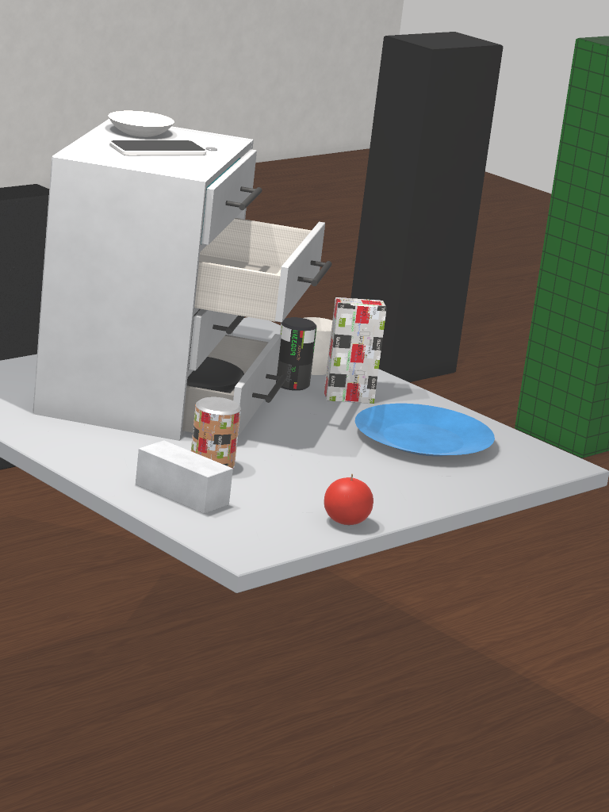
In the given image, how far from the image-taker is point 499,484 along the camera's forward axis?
3576 mm

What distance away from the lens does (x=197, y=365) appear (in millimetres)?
3582

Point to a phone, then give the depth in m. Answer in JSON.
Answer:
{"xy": [157, 147], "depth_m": 3.593}

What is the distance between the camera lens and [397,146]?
237.98 inches

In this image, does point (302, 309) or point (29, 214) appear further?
point (302, 309)

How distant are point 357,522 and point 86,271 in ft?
2.09

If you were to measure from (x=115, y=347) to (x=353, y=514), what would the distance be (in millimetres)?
542

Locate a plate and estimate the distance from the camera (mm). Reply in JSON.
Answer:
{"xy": [424, 429], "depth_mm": 3775}

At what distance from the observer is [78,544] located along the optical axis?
4950 millimetres

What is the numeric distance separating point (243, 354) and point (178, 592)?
3.428 feet

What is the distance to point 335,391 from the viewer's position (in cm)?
386.4

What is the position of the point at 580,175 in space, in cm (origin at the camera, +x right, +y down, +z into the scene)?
(73.9, -61.6, 570.3)

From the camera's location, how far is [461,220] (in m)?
6.21

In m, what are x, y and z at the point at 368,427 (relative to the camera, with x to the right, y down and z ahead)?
(0.112, 0.037, 3.726)

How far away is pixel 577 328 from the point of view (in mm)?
5794

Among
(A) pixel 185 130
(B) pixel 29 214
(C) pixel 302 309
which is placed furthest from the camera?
(C) pixel 302 309

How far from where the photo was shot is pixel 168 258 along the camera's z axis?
3499 mm

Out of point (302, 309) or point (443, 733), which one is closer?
point (443, 733)

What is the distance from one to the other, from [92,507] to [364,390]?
0.71 metres
